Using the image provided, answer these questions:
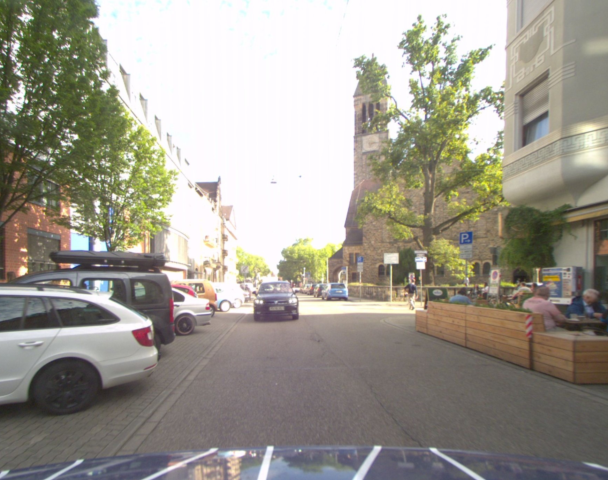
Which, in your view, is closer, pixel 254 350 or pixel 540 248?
pixel 254 350

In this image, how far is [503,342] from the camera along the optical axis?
5.83m

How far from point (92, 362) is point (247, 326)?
8519 millimetres

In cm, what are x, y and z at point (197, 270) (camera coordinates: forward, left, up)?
(4775, 1684, -468)

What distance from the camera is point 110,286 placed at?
5427mm

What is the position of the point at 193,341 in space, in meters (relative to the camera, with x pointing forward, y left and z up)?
(8.30, 3.12, -2.83)

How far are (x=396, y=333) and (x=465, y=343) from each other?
3002 millimetres

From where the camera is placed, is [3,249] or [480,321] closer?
[480,321]

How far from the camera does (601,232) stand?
30.2 ft

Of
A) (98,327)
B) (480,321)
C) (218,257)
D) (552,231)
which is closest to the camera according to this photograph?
(98,327)

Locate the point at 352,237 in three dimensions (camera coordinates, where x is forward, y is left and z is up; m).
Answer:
(49.10, -6.86, 0.19)

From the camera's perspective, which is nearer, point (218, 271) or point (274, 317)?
point (274, 317)

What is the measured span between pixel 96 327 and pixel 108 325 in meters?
0.31

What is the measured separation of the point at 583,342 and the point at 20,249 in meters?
19.3

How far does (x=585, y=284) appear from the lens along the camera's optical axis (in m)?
9.11

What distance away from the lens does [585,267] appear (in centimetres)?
921

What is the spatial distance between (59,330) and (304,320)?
10.6m

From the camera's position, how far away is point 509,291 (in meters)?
24.2

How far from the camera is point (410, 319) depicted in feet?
45.2

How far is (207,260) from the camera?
50251 millimetres

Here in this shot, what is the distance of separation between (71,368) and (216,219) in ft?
202

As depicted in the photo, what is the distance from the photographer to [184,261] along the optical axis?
121ft

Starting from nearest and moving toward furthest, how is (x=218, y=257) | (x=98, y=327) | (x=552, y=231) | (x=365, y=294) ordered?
(x=98, y=327), (x=552, y=231), (x=365, y=294), (x=218, y=257)
